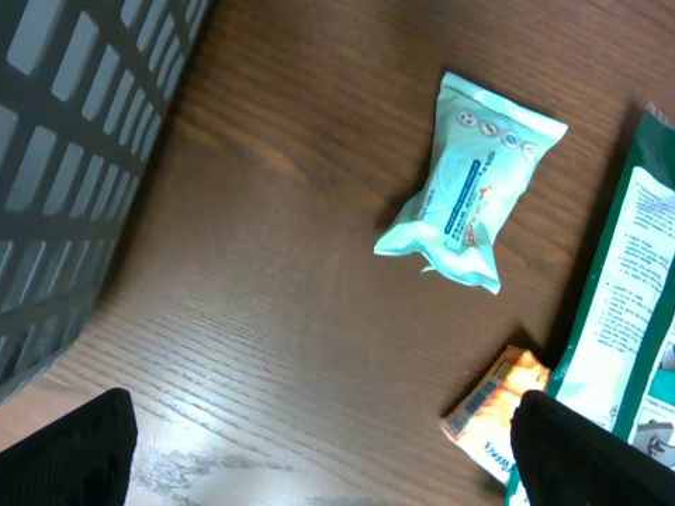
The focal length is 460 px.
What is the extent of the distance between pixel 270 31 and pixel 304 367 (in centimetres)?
22.4

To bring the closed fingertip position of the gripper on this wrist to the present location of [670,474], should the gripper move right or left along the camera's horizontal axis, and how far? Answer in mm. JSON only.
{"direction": "right", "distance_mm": 50}

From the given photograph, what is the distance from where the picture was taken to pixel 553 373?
0.954 ft

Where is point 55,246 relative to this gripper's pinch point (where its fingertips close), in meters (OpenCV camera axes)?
(-0.102, -0.036, 0.073)

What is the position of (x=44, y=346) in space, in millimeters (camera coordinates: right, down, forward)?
(-134, 43, 201)

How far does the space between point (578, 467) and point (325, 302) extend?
23.6 cm

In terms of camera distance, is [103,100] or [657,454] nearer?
[103,100]

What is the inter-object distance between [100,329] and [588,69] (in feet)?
1.234

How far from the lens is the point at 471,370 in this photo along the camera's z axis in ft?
1.032

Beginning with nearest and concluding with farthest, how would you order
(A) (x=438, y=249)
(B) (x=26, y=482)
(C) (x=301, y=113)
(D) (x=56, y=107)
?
(B) (x=26, y=482), (D) (x=56, y=107), (A) (x=438, y=249), (C) (x=301, y=113)

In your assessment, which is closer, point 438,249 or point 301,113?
point 438,249

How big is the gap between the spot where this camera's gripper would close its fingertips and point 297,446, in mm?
229

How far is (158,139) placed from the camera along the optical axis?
0.961 ft

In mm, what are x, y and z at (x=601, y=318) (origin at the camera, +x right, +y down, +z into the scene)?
(162, 40, 286)

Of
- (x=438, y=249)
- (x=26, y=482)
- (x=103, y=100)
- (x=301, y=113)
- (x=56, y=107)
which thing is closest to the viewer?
(x=26, y=482)

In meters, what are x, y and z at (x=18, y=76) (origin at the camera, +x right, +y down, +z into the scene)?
(-0.080, -0.044, 0.111)

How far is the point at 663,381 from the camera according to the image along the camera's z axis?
309 millimetres

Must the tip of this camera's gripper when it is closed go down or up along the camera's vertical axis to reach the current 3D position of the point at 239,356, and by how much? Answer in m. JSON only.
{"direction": "down", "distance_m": 0.034}

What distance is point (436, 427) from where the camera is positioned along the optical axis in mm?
312

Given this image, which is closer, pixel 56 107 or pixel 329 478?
pixel 56 107

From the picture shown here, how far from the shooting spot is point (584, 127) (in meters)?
0.324

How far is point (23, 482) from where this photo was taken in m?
0.063

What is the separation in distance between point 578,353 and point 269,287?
0.648 feet

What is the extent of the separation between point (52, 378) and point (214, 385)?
0.104 m

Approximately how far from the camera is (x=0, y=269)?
13.4 cm

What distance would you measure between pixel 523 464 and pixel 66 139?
0.159 metres

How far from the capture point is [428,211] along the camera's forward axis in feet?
0.895
